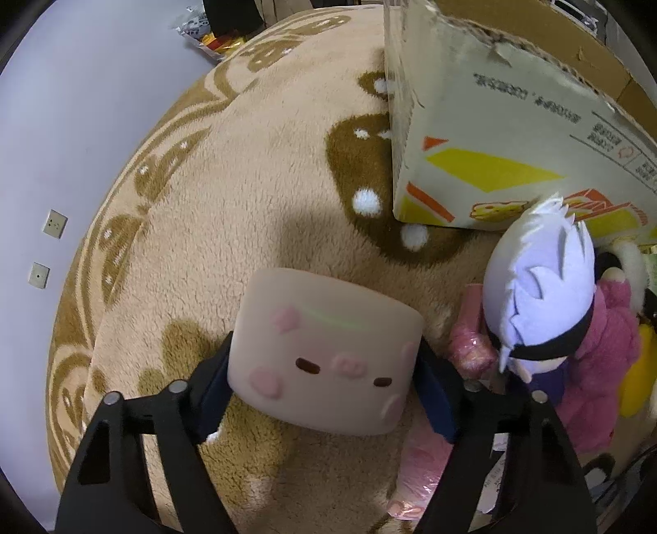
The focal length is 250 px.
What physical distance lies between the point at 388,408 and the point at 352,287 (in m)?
0.044

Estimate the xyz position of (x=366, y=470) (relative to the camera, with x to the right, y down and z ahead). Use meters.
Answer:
(0.023, 0.111, 0.105)

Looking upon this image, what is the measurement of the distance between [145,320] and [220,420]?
11.1cm

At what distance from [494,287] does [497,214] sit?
0.138 ft

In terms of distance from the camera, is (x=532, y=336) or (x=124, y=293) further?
(x=124, y=293)

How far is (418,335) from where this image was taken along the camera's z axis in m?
0.087

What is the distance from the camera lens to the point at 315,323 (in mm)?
79

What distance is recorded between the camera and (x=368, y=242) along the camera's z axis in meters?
0.137

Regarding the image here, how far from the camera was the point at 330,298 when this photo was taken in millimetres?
81

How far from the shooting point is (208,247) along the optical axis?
149mm

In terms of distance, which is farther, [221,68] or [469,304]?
[221,68]

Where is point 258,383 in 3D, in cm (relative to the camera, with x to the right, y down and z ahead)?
(-2.2, 3.8, 7.5)

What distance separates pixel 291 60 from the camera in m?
0.187

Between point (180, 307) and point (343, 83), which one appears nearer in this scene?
point (180, 307)

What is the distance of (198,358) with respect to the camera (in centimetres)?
13.2

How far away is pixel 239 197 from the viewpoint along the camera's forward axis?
0.154 m

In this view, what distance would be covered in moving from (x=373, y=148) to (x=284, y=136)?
0.063 metres

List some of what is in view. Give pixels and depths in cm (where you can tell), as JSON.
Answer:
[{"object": "white-haired doll", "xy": [538, 288], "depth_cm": 6.4}, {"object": "open cardboard box", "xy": [493, 136], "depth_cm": 5.3}, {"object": "pink wrapped pack", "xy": [427, 468], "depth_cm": 8.3}, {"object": "pink plush", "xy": [596, 370]}]
